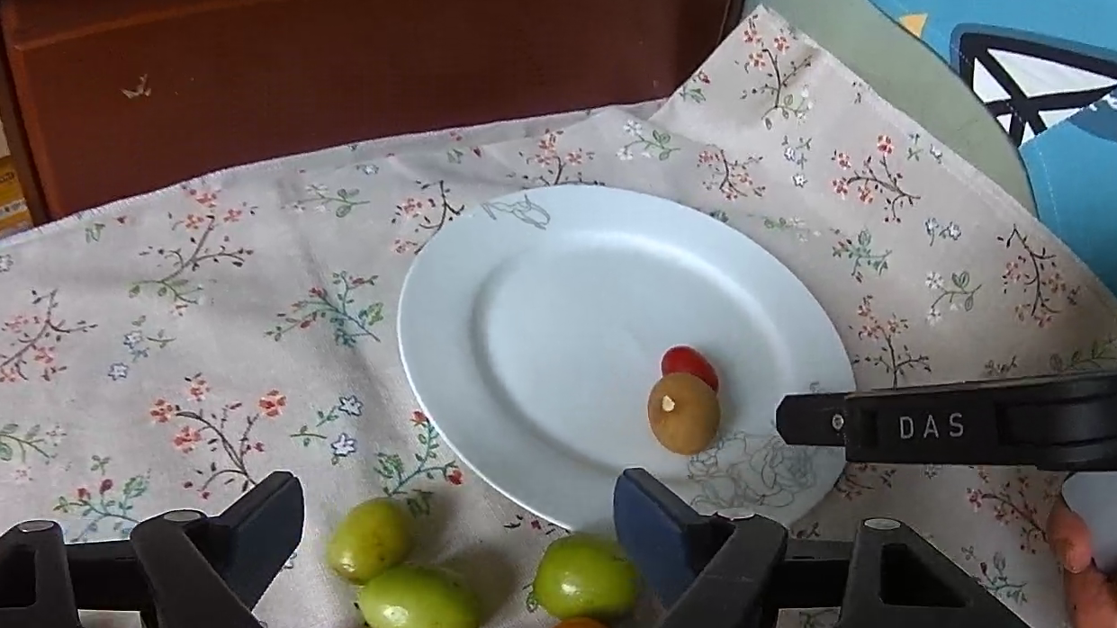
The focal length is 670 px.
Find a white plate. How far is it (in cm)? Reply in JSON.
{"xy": [550, 276], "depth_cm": 30.9}
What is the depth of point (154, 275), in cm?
29.4
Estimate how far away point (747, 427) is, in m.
0.26
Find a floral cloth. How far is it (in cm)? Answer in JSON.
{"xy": [100, 330], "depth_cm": 26.8}
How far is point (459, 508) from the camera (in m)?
0.23
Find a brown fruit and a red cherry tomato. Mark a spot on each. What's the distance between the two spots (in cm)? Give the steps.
Brown fruit: at (682, 413), depth ≈ 23.4 cm
Red cherry tomato: at (689, 366), depth ≈ 25.4 cm
Gap across the image ≈ 1.8 cm
Depth gap = 25.4 − 23.4 = 2.0 cm
Total distance = √(gap across the image² + depth gap²) = √(1.8² + 2.0²) = 2.7 cm
